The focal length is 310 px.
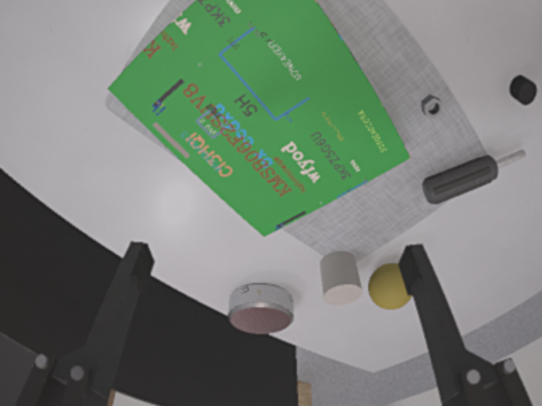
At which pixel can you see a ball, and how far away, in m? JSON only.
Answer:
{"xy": [388, 287], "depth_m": 0.318}

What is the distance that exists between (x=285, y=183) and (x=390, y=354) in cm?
52.5

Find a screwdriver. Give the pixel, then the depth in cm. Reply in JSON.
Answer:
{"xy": [465, 176], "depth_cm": 24.2}

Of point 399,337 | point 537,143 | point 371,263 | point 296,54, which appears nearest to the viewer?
point 296,54

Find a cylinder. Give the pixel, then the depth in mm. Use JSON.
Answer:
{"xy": [340, 278], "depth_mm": 311}

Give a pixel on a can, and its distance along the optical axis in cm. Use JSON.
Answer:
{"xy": [261, 309], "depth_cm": 35.9}

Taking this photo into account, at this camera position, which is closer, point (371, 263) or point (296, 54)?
point (296, 54)

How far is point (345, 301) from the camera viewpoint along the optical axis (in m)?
0.33

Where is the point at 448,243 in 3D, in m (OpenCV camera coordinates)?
(0.217, 0.053, 0.338)

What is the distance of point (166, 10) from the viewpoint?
0.18 metres

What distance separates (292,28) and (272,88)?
0.04 m

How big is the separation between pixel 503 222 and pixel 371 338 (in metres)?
0.31

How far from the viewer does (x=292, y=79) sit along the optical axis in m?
0.19

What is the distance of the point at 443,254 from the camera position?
352 mm

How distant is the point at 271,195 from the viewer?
0.838 ft

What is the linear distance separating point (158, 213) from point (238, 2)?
0.22m

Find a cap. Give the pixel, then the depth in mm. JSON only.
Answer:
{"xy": [522, 90], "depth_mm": 192}

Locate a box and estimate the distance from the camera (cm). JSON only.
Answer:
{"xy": [262, 98], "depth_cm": 20.0}

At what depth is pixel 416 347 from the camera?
1.840 ft

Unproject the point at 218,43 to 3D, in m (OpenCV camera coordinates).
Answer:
(-0.033, -0.099, 0.175)

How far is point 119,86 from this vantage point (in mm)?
191

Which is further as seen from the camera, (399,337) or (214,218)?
(399,337)

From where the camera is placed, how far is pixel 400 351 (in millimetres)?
567
